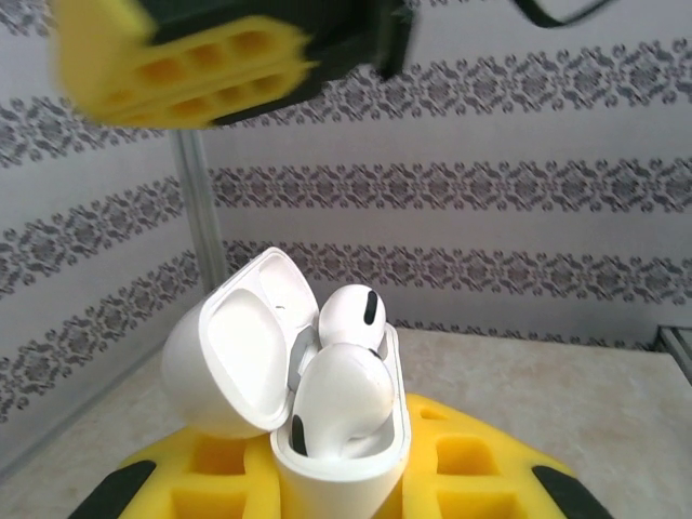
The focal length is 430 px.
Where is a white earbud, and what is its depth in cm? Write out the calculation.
Position in the image: (344, 395)
Opposite edges: (297, 394), (391, 413)
Size in the image = sqrt((391 - 297)^2 + (413 - 394)^2) = 96 px
True size ≈ 1.5 cm
Depth = focal length * true size / size in the image = 430 * 1.5 / 96 = 6.7 cm
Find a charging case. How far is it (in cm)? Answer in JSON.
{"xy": [239, 351], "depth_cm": 6.7}
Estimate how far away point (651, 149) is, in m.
0.52
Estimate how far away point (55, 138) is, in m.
0.52
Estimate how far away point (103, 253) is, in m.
0.59
